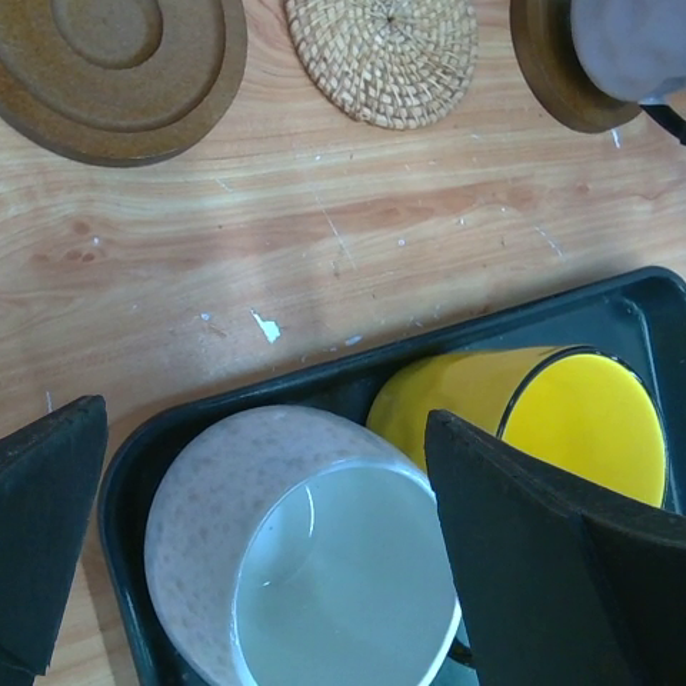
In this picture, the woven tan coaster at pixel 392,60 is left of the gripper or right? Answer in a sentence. The lateral correction needed for the woven tan coaster at pixel 392,60 is to the right.
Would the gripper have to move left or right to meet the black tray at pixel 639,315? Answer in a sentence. Aligning the TCP with the black tray at pixel 639,315 requires a shift to the right.
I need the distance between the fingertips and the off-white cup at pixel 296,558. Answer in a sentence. The straight-line distance between the gripper tips and the off-white cup at pixel 296,558 is 10.3 centimeters.
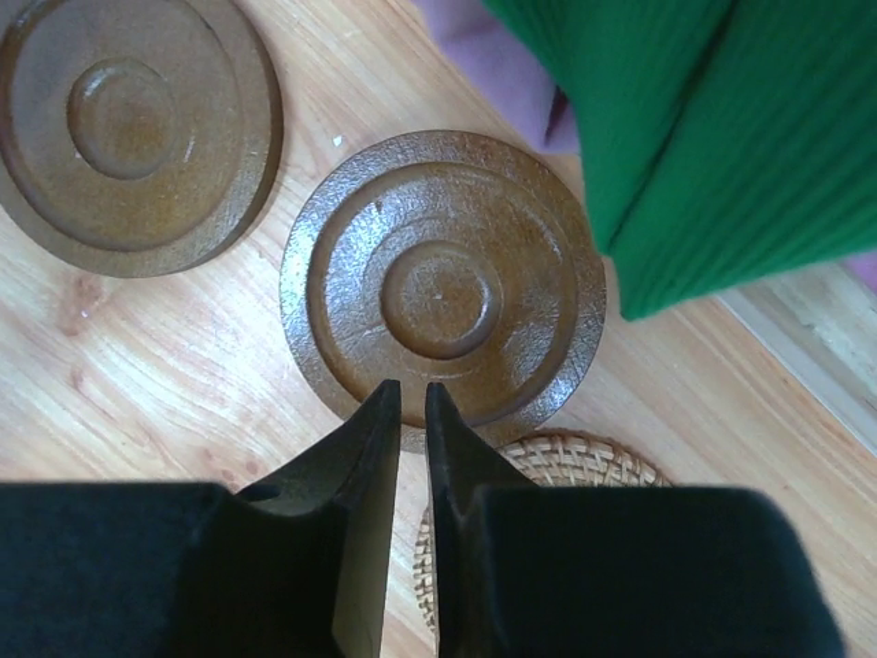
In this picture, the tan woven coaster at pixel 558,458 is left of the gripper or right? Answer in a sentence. The lateral correction needed for the tan woven coaster at pixel 558,458 is to the right.
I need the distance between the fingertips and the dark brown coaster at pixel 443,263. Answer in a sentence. The straight-line distance between the gripper tips and the dark brown coaster at pixel 443,263 is 5.3 centimeters.
